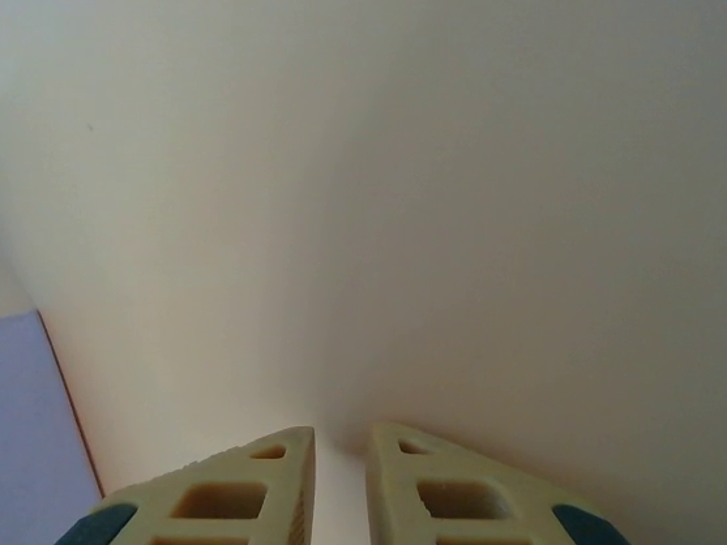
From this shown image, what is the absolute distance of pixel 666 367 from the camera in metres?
0.07

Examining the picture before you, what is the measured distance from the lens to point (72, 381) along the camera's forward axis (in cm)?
14.9

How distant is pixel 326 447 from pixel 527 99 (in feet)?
0.23

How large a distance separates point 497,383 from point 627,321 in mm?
21

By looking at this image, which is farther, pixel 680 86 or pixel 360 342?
pixel 360 342

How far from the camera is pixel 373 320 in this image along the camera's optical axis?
0.297 feet

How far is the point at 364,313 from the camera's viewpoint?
9.1cm

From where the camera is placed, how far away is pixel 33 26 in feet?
0.44

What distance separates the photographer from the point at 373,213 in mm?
87

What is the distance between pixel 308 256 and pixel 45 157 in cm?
9.5

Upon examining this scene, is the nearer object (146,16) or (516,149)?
(516,149)

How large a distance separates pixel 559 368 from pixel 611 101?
3.7 cm

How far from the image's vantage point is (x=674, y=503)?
7.0 cm

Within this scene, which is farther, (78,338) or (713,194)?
(78,338)

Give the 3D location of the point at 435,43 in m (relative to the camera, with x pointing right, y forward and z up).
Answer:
(0.011, 0.077, 0.034)

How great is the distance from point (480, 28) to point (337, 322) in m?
0.05

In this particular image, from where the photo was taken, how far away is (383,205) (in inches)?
3.39

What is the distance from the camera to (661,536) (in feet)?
0.23

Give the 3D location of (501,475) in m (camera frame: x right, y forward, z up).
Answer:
(0.019, 0.073, -0.028)

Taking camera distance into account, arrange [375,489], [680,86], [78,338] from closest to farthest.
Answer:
[680,86], [375,489], [78,338]

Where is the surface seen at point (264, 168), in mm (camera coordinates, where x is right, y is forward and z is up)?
(-19, 98, 20)

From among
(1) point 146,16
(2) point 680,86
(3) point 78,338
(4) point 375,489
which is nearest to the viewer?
(2) point 680,86
